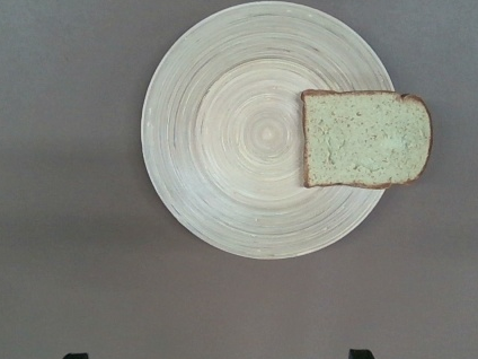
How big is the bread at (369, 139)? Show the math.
Actual size ≈ 14.0 cm
Edge pixels: (305, 138), (431, 140)
Apparent size = √((431 − 305)² + (140 − 138)²) = 126 px
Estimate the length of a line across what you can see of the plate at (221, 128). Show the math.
Actual size ≈ 30.2 cm
Edge pixels: (252, 256), (277, 2)
Apparent size = √((277 − 252)² + (256 − 2)²) = 255 px
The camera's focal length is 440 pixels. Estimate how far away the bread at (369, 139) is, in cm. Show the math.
Depth = focal length × actual size / apparent size = 440 × 14.0 / 126 = 48.9 cm
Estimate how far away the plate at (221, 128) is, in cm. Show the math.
Depth = focal length × actual size / apparent size = 440 × 30.2 / 255 = 52.1 cm
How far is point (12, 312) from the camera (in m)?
0.619
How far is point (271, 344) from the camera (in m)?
0.626
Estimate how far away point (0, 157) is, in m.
0.558
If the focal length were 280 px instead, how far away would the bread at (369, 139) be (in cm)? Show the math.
Depth = focal length × actual size / apparent size = 280 × 14.0 / 126 = 31.1 cm
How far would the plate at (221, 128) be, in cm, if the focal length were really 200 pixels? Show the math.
Depth = focal length × actual size / apparent size = 200 × 30.2 / 255 = 23.7 cm
